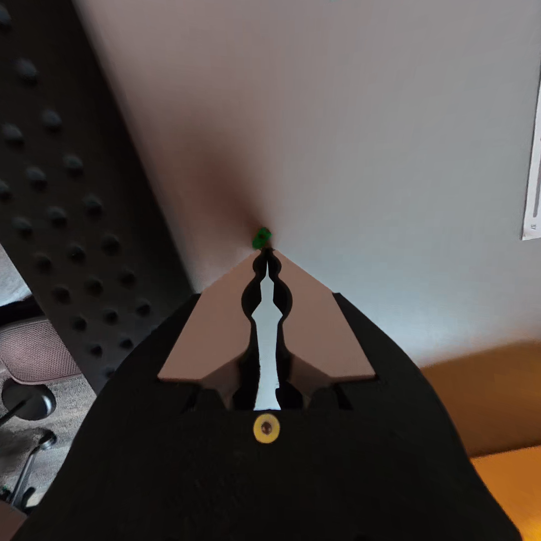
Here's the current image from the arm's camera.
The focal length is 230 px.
<question>Which is closer: the surface at <428, 276>, the surface at <257, 252>?
[1] the surface at <428, 276>
[2] the surface at <257, 252></question>
<answer>2</answer>
<question>Which is closer: the surface at <220, 388>, the surface at <446, 183>?
[1] the surface at <446, 183>
[2] the surface at <220, 388></question>
<answer>2</answer>
<question>How far is the surface at <126, 136> to the surface at <446, 183>?
[1] 29.0 centimetres
[2] 19.4 centimetres</question>
<answer>2</answer>
